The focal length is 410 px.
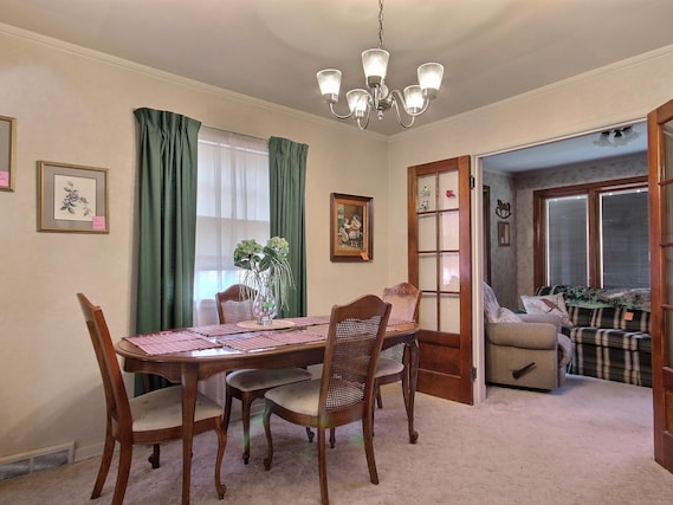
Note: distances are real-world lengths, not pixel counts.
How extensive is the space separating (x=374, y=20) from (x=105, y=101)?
1.78 metres

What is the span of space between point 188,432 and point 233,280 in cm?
148

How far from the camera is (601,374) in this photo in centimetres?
429

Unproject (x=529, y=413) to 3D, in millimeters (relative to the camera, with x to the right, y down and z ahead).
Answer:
(1541, 1286, 3273)

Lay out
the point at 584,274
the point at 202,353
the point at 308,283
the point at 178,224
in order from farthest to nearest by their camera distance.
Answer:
the point at 584,274
the point at 308,283
the point at 178,224
the point at 202,353

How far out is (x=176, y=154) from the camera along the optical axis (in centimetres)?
286

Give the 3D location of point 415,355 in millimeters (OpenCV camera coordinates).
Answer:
(523, 679, 2707)

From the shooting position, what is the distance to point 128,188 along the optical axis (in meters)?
2.76

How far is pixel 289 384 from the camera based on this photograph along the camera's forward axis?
2.37 metres

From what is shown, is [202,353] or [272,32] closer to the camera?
[202,353]

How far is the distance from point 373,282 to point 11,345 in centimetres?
294

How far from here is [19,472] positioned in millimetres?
2298

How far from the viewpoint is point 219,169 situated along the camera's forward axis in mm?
3156

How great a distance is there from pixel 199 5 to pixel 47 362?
220 centimetres

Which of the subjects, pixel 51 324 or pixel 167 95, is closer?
pixel 51 324

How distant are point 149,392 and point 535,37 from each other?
312 centimetres

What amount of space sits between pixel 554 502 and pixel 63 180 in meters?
3.26

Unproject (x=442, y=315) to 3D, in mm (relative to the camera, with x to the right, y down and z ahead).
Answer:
(983, 579, 3785)

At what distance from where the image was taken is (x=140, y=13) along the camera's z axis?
2.20 meters

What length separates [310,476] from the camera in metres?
2.30

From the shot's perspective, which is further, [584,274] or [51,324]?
[584,274]

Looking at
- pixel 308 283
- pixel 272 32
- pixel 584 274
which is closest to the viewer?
pixel 272 32

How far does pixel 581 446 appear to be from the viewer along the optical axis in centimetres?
266
